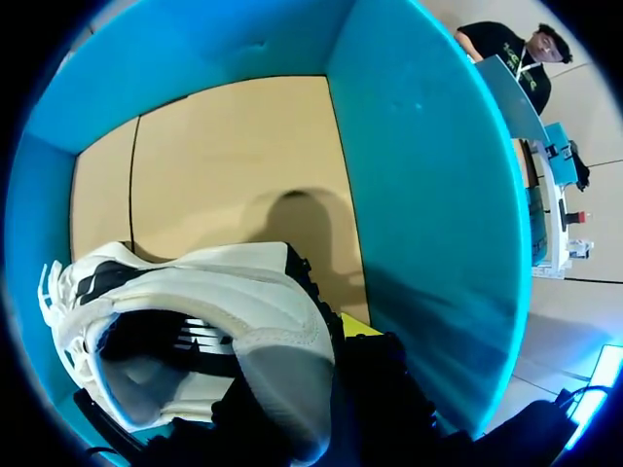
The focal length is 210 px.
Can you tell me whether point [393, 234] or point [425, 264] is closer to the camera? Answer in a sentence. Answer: Point [425, 264] is closest.
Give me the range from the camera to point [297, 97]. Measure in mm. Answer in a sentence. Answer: It's roughly 160 millimeters from the lens.
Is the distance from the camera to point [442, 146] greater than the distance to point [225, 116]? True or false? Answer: False.
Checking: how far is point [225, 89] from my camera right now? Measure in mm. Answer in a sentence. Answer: I'd estimate 144 millimeters.
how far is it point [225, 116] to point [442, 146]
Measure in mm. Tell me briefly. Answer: Straight line: 176 millimeters.
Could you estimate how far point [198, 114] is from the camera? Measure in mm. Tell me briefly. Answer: About 139 millimeters.
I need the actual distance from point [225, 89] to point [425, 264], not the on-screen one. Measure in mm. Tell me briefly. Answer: Straight line: 223 millimeters.
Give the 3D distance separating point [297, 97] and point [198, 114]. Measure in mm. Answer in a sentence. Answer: That's roughly 97 millimeters.
